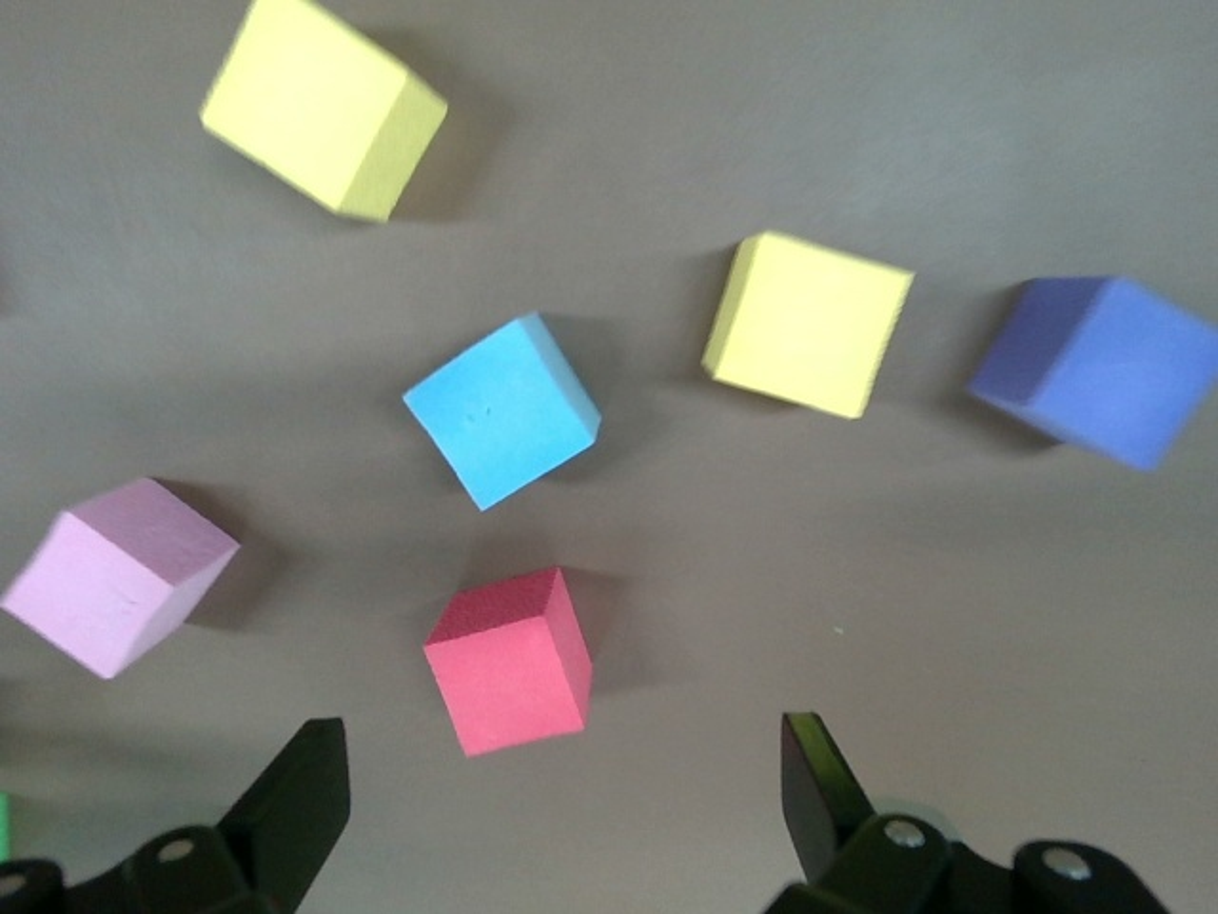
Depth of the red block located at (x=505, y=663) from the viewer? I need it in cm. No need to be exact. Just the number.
34
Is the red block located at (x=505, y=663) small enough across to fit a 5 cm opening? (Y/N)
N
